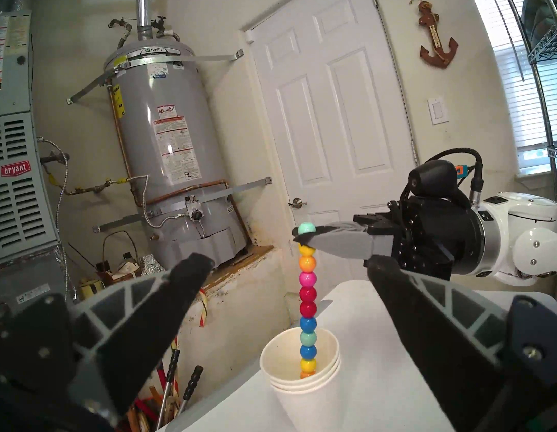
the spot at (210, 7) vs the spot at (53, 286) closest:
The spot at (53, 286)
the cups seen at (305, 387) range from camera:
9 inches
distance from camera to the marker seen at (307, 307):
10 inches
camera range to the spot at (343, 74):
48 inches
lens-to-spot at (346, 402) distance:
12 inches
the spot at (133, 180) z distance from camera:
53 inches
